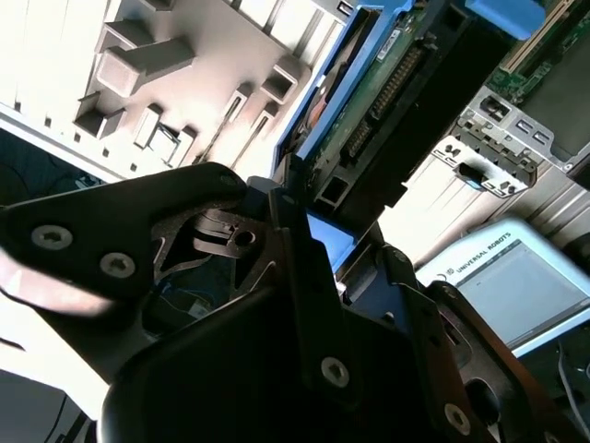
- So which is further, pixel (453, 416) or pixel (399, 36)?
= pixel (399, 36)
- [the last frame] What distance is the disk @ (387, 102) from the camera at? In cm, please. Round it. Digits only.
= 11
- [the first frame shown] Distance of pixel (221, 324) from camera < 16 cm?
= Yes
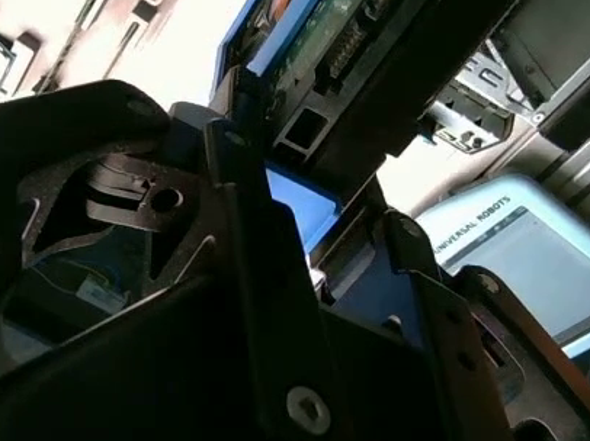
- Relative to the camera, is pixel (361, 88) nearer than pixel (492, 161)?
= Yes
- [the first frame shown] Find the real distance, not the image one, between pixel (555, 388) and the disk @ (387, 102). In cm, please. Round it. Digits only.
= 233
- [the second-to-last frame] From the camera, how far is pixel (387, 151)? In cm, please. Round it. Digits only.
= 12
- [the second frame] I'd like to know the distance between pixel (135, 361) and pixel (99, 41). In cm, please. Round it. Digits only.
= 43
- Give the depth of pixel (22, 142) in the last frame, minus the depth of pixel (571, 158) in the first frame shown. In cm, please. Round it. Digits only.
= -17
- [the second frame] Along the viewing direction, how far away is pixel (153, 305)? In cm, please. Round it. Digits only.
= 8
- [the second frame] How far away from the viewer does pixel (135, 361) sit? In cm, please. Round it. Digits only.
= 7
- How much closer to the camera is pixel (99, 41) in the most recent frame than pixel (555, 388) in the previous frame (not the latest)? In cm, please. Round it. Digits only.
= 139
